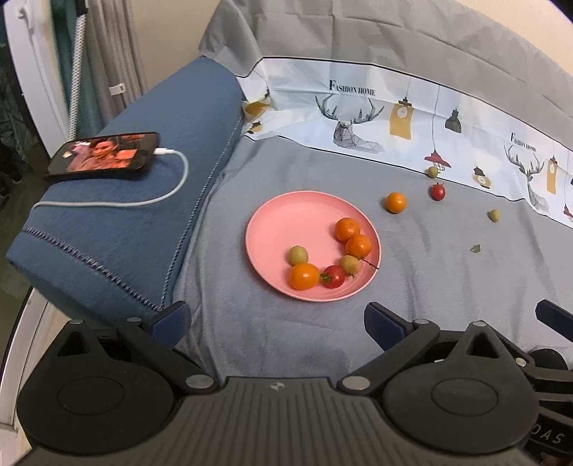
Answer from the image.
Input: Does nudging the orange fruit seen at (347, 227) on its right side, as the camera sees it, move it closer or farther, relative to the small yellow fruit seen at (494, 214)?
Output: farther
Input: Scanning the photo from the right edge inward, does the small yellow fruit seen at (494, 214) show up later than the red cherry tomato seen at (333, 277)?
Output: no
